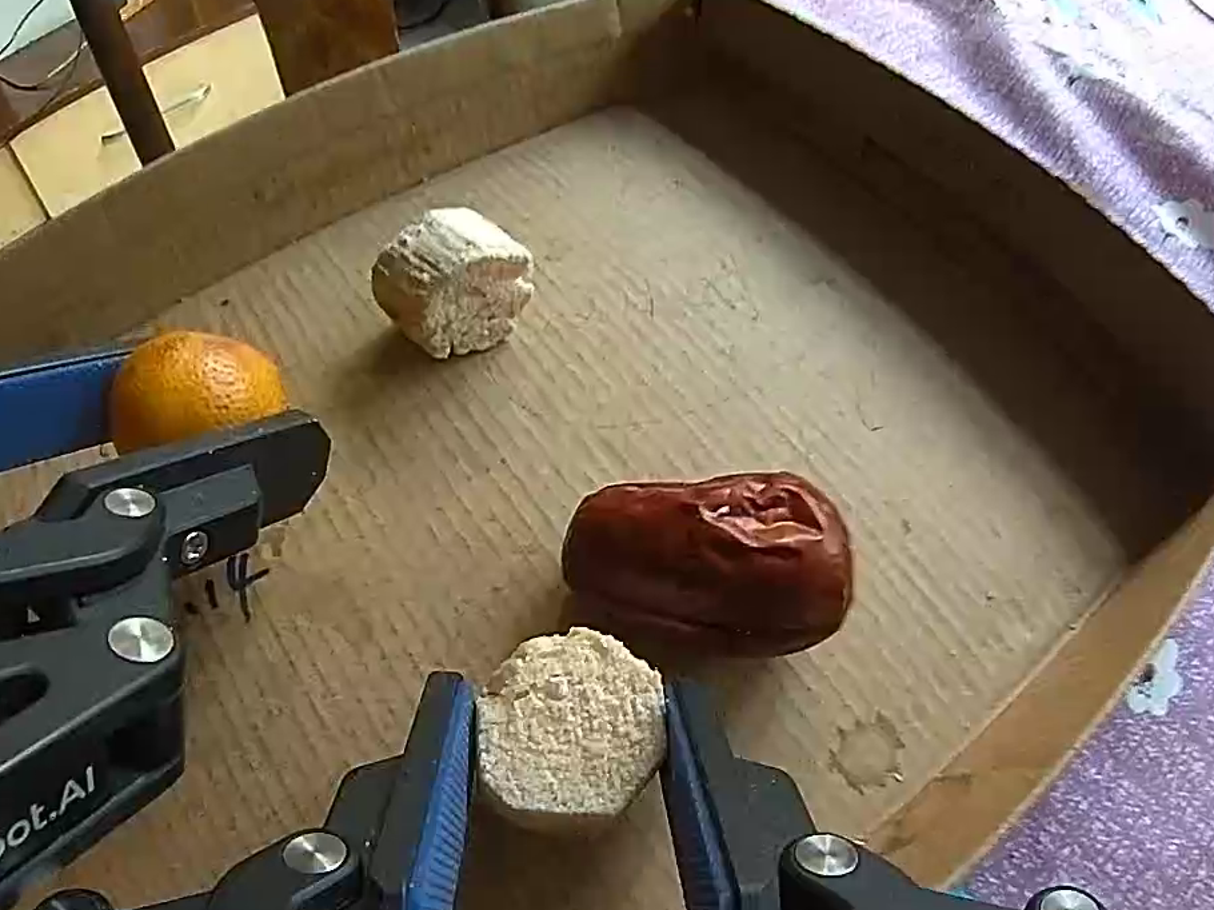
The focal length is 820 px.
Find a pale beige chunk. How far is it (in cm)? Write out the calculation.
Pixel: (567, 746)
Endpoints: (568, 836), (572, 627)
Size in the image = √((572 - 568)² + (836 - 627)²) = 209 px
Actual size ≈ 3.1 cm
Depth = focal length × actual size / size in the image = 820 × 3.1 / 209 = 12.2 cm
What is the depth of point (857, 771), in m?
0.132
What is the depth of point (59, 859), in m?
0.064
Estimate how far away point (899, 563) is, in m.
0.151
